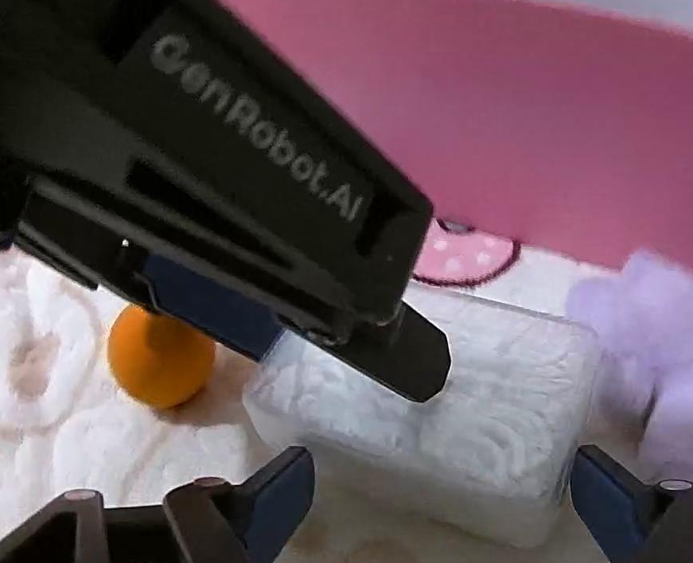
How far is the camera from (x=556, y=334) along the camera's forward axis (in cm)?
13.1

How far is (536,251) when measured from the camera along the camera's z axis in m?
0.232

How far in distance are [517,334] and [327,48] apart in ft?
0.463

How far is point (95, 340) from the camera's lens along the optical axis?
23.4 centimetres

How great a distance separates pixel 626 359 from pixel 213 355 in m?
0.134

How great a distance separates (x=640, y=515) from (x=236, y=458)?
13.3cm

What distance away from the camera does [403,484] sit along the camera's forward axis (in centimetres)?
12.9

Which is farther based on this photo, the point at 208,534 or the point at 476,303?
the point at 476,303

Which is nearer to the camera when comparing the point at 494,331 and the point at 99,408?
the point at 494,331

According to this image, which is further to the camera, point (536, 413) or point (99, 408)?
point (99, 408)

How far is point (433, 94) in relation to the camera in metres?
0.207

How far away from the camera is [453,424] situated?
0.400 ft

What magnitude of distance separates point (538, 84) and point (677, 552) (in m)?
0.155

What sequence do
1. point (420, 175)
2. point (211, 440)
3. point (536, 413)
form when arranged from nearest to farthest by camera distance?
1. point (536, 413)
2. point (211, 440)
3. point (420, 175)

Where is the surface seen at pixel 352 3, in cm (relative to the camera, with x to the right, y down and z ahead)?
(-0.1, -9.9, 19.6)

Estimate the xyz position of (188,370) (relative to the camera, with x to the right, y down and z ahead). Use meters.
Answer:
(-0.053, 0.029, 0.191)

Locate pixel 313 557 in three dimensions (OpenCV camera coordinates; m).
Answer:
(-0.011, 0.077, 0.155)

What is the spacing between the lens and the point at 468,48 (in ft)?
0.604

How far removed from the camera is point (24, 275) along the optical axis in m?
0.274

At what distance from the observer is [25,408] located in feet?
0.692

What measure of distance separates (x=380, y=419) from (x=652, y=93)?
0.126 meters

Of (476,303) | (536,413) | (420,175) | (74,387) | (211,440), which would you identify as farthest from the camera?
(420,175)

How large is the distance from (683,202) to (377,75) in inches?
4.70
